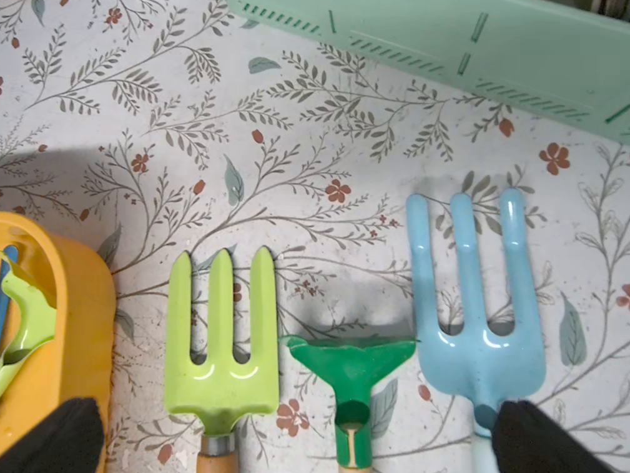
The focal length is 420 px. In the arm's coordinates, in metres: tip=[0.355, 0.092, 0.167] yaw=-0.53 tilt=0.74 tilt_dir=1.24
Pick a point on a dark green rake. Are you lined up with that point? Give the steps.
Dark green rake: pixel (349, 366)
Where the gripper would land if lowered straight down: (350, 351)
Gap right in the image ≈ -0.001 m
Gap up in the image ≈ -0.008 m
Image right, in the arm's axes = (cos(yaw), sin(yaw)) = (cos(-0.53), sin(-0.53)) = (0.863, -0.506)
Image up, in the arm's axes = (-sin(yaw), cos(yaw)) = (0.506, 0.863)
Move = gap right · image right + gap up · image up = -0.001 · (0.863, -0.506) + (-0.008) · (0.506, 0.863) = (-0.005, -0.006) m
Target = tip + move = (0.355, 0.092) + (-0.005, -0.006) = (0.350, 0.086) m
Length of the move = √((-0.005)² + (-0.006)²) = 0.008 m
Lined up (within 0.02 m)? 0.008 < 0.02, so yes
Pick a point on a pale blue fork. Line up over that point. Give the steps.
Pale blue fork: pixel (477, 354)
Where the gripper would land if lowered straight down: (350, 351)
Gap right in the image ≈ 0.069 m
Gap up in the image ≈ 0.000 m
Image right, in the arm's axes = (cos(yaw), sin(yaw)) = (cos(-0.53), sin(-0.53)) = (0.863, -0.506)
Image up, in the arm's axes = (-sin(yaw), cos(yaw)) = (0.506, 0.863)
Move = gap right · image right + gap up · image up = 0.069 · (0.863, -0.506) + 0.000 · (0.506, 0.863) = (0.060, -0.035) m
Target = tip + move = (0.355, 0.092) + (0.060, -0.035) = (0.415, 0.057) m
Length of the move = √(0.060² + (-0.035)²) = 0.069 m
Already lined up (within 0.02 m)? 0.069 ≥ 0.02, so no
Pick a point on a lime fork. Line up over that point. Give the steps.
Lime fork: pixel (219, 366)
Where the gripper would land if lowered straight down: (350, 351)
Gap right in the image ≈ -0.080 m
Gap up in the image ≈ -0.011 m
Image right, in the arm's axes = (cos(yaw), sin(yaw)) = (cos(-0.53), sin(-0.53)) = (0.863, -0.506)
Image up, in the arm's axes = (-sin(yaw), cos(yaw)) = (0.506, 0.863)
Move = gap right · image right + gap up · image up = -0.080 · (0.863, -0.506) + (-0.011) · (0.506, 0.863) = (-0.075, 0.031) m
Target = tip + move = (0.355, 0.092) + (-0.075, 0.031) = (0.280, 0.123) m
Length of the move = √((-0.075)² + 0.031²) = 0.081 m
Already lined up (within 0.02 m)? 0.081 ≥ 0.02, so no
